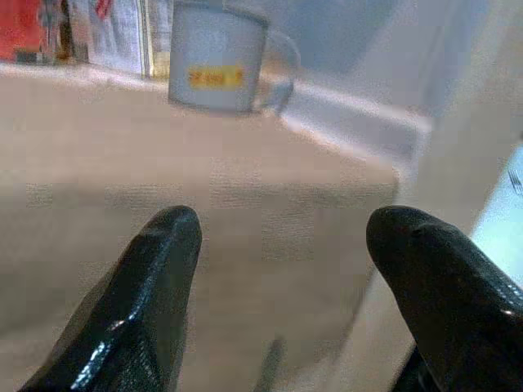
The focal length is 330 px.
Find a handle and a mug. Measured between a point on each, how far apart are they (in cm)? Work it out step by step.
Handle: pixel (279, 97), depth ≈ 31.5 cm
Mug: pixel (218, 41), depth ≈ 26.1 cm
Gap across the image ≈ 5.8 cm
Depth gap = 31.5 - 26.1 = 5.4 cm
Total distance = √(gap across the image² + depth gap²) = √(5.8² + 5.4²) = 7.9 cm
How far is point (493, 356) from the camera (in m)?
0.058
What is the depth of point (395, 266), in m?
0.089
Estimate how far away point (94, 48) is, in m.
0.445
